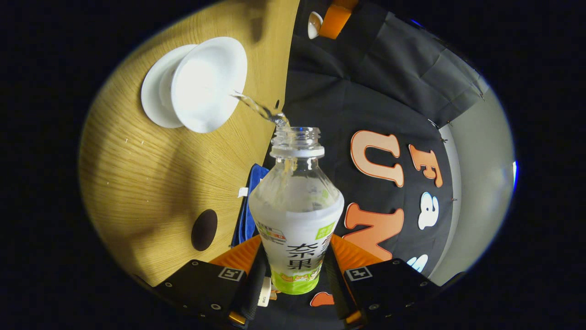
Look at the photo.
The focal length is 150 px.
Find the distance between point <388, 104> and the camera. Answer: 0.637 m
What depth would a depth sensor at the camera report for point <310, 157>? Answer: 0.081 m
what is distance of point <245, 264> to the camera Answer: 0.079 m
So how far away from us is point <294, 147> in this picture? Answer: 0.080 m
